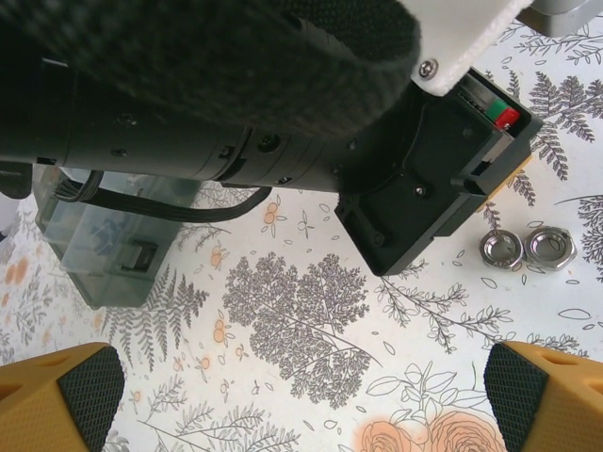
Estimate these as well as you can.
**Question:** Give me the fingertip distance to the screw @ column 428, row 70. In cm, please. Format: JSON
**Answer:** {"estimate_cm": 8.7}

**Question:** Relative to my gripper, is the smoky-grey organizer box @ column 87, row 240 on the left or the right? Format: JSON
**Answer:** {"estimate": "left"}

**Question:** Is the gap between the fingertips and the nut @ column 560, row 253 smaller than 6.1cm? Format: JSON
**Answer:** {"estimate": false}

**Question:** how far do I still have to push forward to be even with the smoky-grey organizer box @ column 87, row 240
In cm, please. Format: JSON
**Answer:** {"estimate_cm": 23.1}

